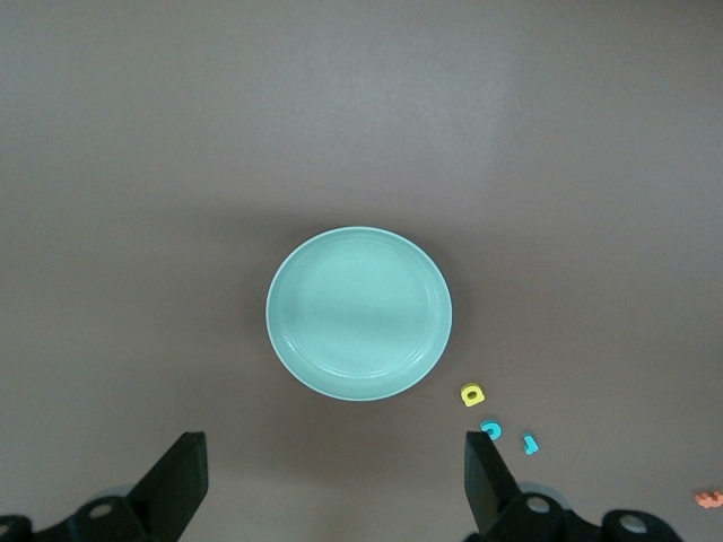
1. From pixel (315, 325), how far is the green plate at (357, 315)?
1.9 inches.
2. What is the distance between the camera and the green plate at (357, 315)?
19.2 inches.
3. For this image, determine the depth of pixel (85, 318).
19.5 inches.
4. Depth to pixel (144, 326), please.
19.6 inches.
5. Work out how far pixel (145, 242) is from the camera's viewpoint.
18.6 inches.
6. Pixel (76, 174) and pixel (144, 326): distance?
7.0 inches.
